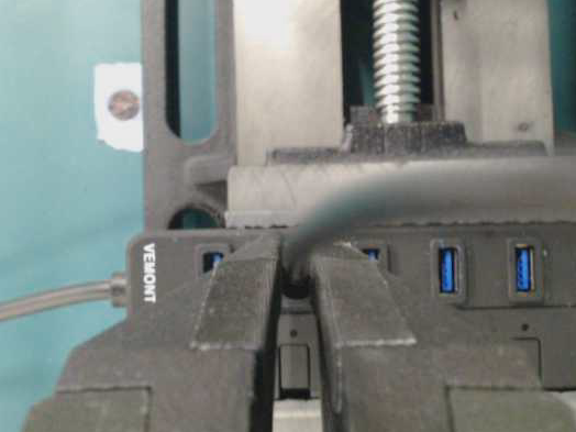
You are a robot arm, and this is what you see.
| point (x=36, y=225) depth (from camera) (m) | 0.242 |
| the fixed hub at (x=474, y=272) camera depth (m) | 0.191 |
